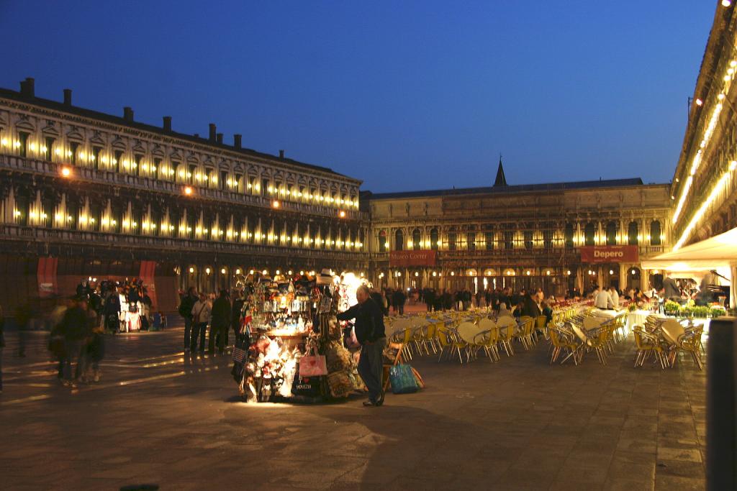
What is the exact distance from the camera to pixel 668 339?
15.0 m

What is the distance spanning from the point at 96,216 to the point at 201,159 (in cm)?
1095

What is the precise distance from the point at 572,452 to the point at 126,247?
47515 mm

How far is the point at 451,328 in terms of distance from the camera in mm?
17422

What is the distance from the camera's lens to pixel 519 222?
7112 cm

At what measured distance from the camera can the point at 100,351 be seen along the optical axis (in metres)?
13.7

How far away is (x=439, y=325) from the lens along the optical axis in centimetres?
1831

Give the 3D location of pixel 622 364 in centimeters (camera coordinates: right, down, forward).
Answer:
(486, 228, 1580)

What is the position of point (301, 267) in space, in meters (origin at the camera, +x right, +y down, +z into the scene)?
(-5.55, 1.86, 69.06)

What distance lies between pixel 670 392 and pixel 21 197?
41.8 metres

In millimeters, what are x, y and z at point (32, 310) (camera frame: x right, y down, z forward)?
(-11275, 2175, 27797)

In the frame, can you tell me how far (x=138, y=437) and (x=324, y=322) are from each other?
3.66 m

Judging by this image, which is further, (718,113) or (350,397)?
(718,113)

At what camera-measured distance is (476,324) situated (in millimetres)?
18391

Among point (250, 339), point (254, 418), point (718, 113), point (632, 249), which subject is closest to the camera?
point (254, 418)

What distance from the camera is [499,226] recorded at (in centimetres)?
7206

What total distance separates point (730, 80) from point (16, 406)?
819 inches

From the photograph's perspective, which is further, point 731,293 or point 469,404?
point 731,293

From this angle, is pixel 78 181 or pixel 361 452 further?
pixel 78 181

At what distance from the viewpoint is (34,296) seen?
35.5 metres

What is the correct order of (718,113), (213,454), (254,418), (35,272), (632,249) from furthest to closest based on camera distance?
(632,249), (35,272), (718,113), (254,418), (213,454)

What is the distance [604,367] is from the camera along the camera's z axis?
50.1ft

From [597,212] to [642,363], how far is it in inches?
2151
